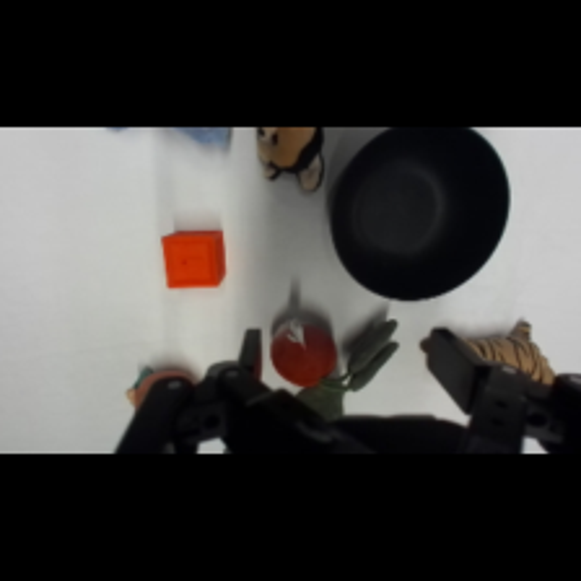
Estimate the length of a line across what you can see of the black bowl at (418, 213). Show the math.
Real size: about 17.3 cm
Opposite edges: (333, 213), (507, 213)
Size in the image = 507 - 333 = 174 px
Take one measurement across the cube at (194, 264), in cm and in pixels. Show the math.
Real size: about 5.6 cm
Opposite edges: (194, 234), (194, 286)
Size in the image = 286 - 234 = 52 px
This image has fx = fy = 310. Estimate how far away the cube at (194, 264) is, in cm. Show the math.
Distance = focal length * real size / size in the image = 310 * 5.6 / 52 = 33.4 cm
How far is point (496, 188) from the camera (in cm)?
31.0
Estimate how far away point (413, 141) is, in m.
0.320
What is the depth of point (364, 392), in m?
0.441
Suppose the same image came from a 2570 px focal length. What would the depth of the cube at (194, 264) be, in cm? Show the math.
Distance = focal length * real size / size in the image = 2570 * 5.6 / 52 = 276.8 cm
